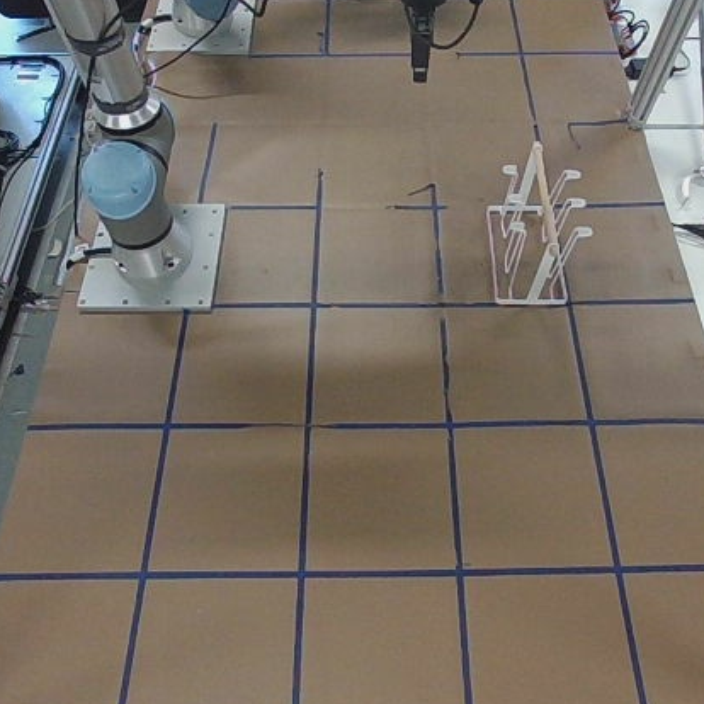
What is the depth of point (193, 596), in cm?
93.1
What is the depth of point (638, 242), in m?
1.249
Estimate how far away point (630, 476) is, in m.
1.012
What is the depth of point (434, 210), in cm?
129.4
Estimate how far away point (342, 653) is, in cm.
89.2
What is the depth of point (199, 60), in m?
1.518
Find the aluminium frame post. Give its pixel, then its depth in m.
(669, 39), 1.214 m
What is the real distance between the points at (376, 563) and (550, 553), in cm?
26.5
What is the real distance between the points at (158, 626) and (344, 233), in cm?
76.4
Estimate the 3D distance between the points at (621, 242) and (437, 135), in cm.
46.2
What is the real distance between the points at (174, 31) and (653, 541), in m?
1.538
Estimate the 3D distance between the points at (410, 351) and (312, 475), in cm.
28.3
